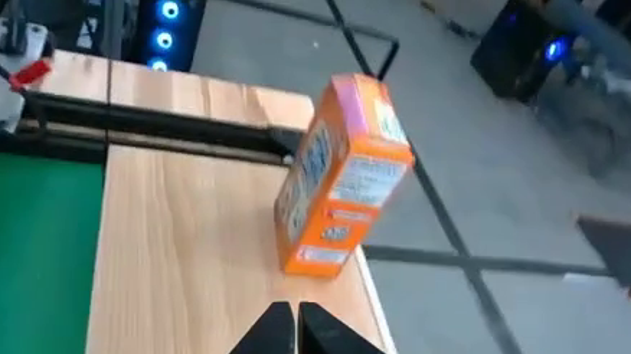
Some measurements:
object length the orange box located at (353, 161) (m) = 0.13
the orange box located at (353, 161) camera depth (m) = 0.27
